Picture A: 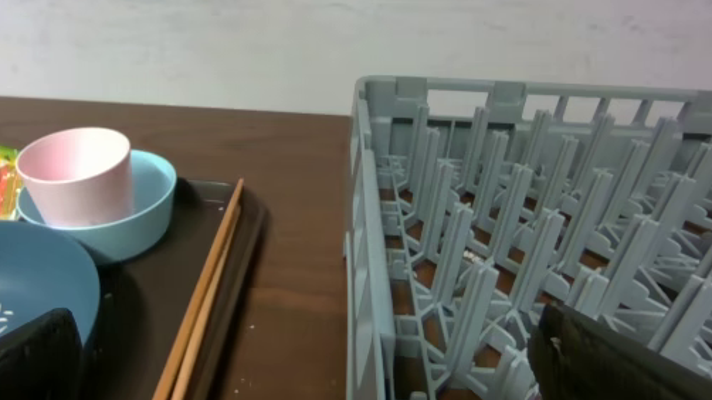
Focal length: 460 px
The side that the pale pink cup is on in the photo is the left.
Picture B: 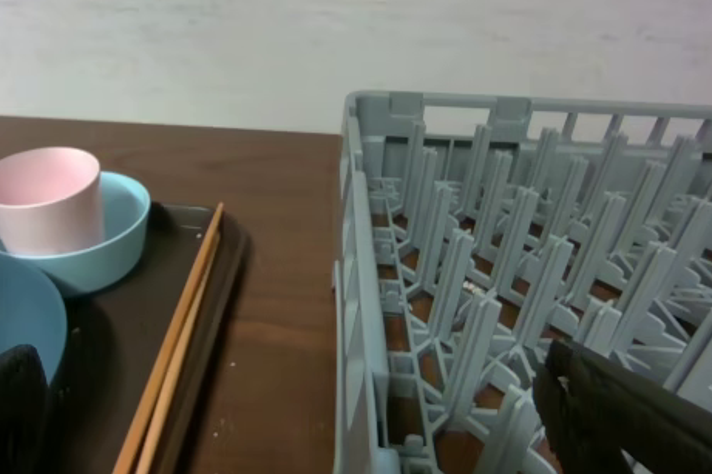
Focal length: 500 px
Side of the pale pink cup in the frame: left.
